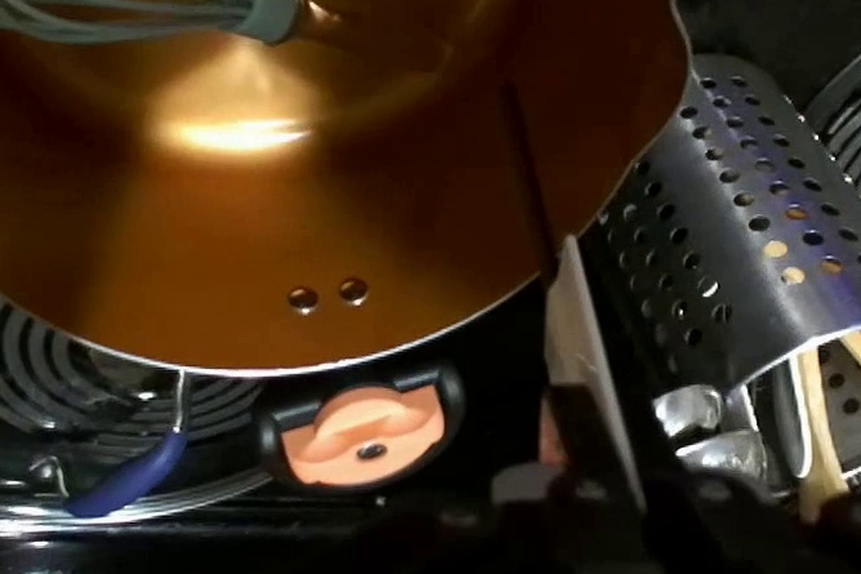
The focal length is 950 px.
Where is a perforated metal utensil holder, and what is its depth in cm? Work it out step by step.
Position in the image: (766, 270)
Endpoints: (654, 335), (850, 187)
Apparent span = sqrt((850 - 654)^2 + (335 - 187)^2) = 246 px
True span: about 10.2 cm
Distance = focal length * true span / apparent span = 950 * 10.2 / 246 = 39.4 cm
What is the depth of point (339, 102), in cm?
42.6
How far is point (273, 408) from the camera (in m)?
0.363
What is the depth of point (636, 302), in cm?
41.6
